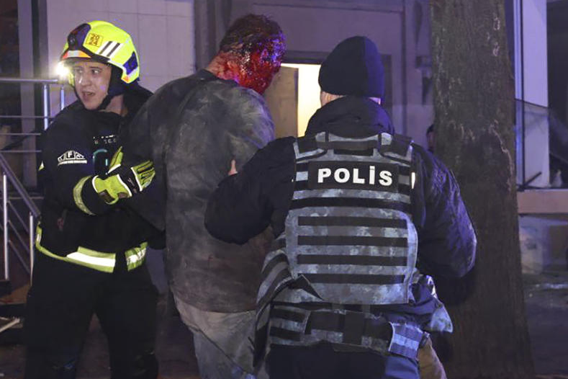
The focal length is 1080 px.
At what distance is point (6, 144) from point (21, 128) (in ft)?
1.00

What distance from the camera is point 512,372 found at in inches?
284

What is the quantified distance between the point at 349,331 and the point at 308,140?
0.64 metres

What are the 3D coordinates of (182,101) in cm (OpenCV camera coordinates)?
(-41, -35, 434)

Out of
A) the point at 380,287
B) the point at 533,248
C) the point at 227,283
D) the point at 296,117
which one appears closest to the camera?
the point at 380,287

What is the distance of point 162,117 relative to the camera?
4383 millimetres

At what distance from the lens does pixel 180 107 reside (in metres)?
4.32

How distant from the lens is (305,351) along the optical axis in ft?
11.4

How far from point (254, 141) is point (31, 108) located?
10285 millimetres

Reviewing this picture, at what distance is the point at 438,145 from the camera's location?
7.21 metres

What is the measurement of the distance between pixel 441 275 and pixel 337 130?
2.21 feet

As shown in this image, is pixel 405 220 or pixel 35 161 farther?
pixel 35 161

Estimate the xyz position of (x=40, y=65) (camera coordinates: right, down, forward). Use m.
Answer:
(-2.93, -1.50, 13.06)

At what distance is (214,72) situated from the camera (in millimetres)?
4380

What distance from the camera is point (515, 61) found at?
573 inches

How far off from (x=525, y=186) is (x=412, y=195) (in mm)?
11076

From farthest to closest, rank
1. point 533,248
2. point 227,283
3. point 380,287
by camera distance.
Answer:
point 533,248
point 227,283
point 380,287

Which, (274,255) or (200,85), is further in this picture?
(200,85)

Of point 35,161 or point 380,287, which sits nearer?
point 380,287

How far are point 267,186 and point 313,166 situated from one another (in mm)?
182

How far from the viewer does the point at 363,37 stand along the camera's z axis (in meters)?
3.76

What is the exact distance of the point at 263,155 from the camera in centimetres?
363

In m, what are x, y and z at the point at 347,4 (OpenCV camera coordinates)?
(0.84, -2.45, 14.36)
